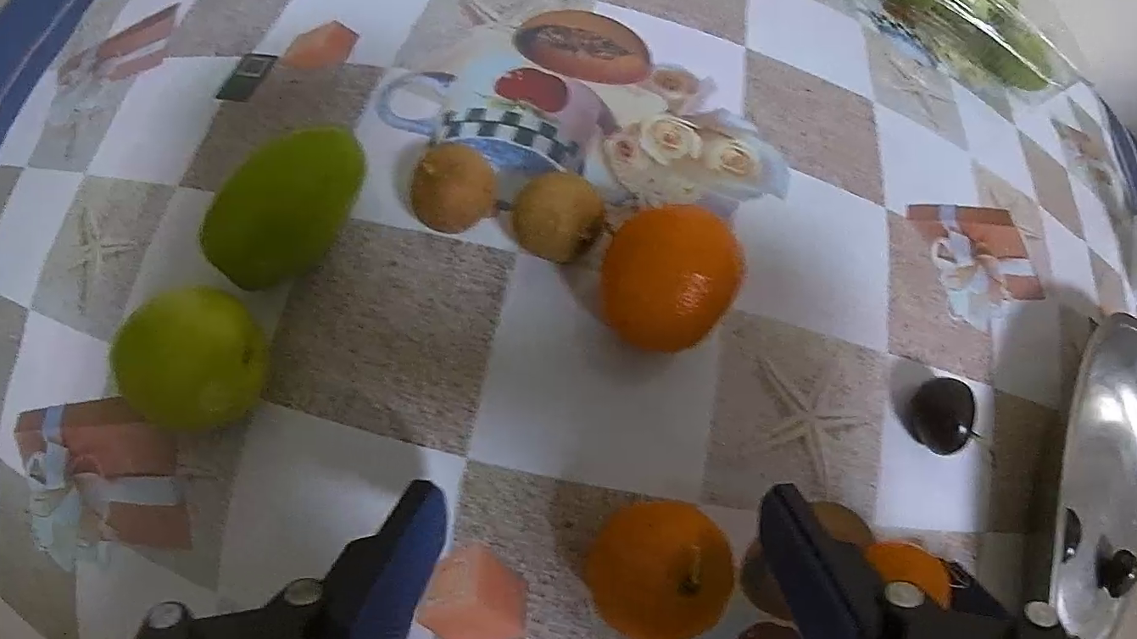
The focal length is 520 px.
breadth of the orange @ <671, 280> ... 3 cm
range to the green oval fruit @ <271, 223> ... 11 cm
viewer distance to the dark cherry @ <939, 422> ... 15 cm
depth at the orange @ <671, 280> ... 12 cm
